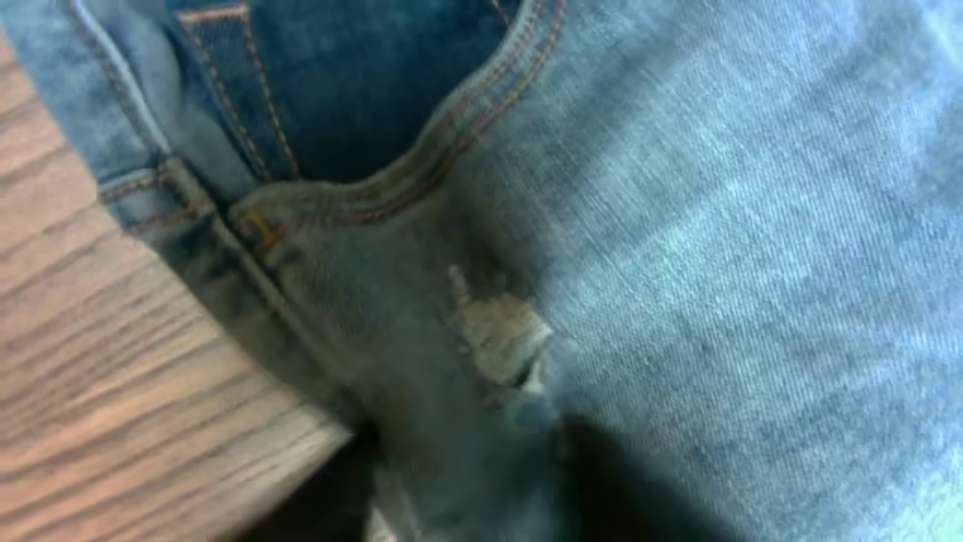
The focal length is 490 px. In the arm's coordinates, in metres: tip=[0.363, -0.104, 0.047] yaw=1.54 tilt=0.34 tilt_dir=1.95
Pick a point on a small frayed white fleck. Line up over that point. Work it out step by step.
Small frayed white fleck: pixel (497, 334)
Spot straight below the gripper: (460, 416)
Gap right in the picture ≈ 0.008 m
Gap up in the picture ≈ 0.017 m
Picture right, in the arm's axes = (cos(yaw), sin(yaw)) = (cos(1.54), sin(1.54)) = (0.031, 1.000)
Picture up, in the arm's axes = (-sin(yaw), cos(yaw)) = (-1.000, 0.031)
Move = gap right × picture right + gap up × picture up = 0.008 × (0.031, 1.000) + 0.017 × (-1.000, 0.031) = (-0.017, 0.009) m
Target = tip + move = (0.363, -0.104) + (-0.017, 0.009) = (0.346, -0.095) m
Distance to move = √((-0.017)² + 0.009²) = 0.019 m
Lined up before the move (within 0.02 m)? 0.019 < 0.02, so yes
